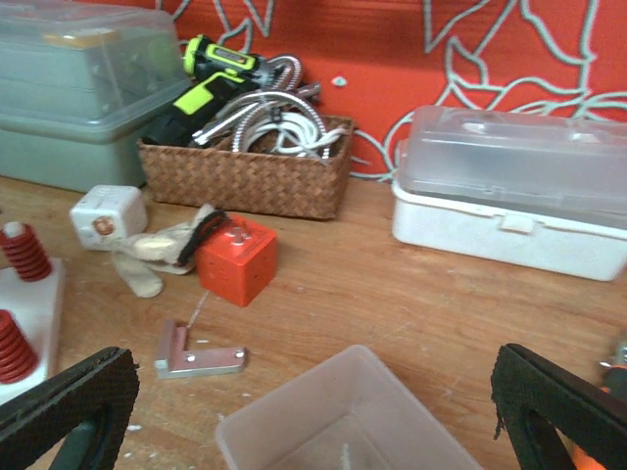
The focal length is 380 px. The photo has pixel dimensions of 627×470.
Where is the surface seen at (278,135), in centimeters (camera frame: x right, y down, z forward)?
(-4.3, -13.2, 51.7)

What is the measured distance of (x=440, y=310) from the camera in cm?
38.0

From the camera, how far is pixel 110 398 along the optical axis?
3.34 inches

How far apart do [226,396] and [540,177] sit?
359mm

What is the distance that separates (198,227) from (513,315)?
0.319 m

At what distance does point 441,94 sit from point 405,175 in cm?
19.2

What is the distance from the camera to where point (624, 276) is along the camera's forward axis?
43.1 centimetres

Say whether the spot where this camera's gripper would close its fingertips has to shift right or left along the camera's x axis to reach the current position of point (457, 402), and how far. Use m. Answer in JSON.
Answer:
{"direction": "right", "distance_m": 0.116}

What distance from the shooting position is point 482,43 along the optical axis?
19.23 inches

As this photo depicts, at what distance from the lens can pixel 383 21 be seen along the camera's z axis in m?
0.510

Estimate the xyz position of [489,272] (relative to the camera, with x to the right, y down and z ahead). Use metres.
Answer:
(0.203, 0.045, 0.429)

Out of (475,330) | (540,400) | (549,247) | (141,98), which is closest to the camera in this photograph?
(540,400)

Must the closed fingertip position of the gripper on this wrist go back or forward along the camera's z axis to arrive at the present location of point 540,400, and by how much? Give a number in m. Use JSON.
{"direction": "back", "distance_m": 0.020}

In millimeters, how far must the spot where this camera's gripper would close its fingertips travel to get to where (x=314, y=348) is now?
253

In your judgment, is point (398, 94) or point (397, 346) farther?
point (398, 94)

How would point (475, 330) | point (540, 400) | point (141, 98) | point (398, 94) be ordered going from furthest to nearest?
point (398, 94) → point (141, 98) → point (475, 330) → point (540, 400)

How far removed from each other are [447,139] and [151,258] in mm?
321

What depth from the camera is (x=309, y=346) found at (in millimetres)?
341

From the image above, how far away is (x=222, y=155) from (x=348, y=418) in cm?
31.8

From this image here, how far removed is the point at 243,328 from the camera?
1.160 ft

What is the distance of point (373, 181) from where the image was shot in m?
0.592

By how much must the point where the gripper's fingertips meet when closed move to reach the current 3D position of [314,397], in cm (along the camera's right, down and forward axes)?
(0.2, 7.3, 15.1)

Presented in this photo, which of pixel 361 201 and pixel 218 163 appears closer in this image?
pixel 218 163

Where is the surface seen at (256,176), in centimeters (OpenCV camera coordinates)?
(-6.6, -6.8, 46.3)

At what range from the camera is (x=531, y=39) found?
0.470m

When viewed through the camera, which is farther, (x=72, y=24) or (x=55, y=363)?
(x=72, y=24)

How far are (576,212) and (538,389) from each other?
1.262 feet
